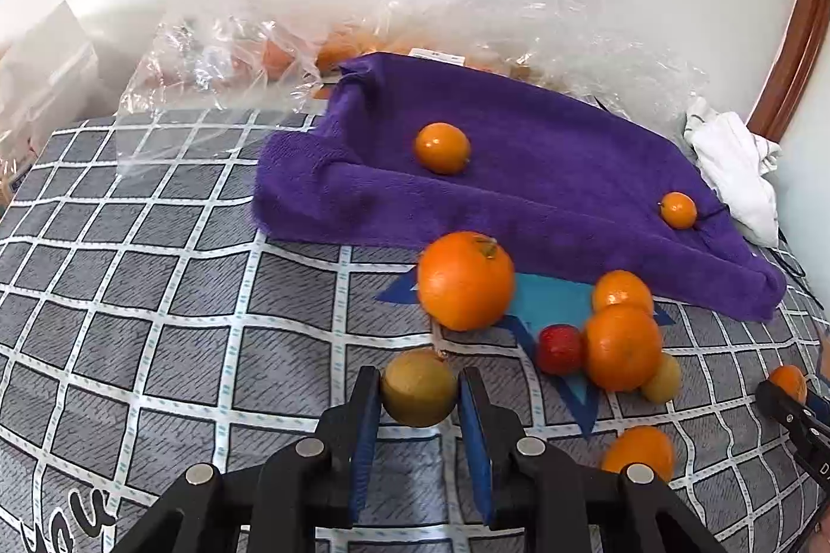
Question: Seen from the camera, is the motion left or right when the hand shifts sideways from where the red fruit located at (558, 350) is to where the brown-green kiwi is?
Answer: left

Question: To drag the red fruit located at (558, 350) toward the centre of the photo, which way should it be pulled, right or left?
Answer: left

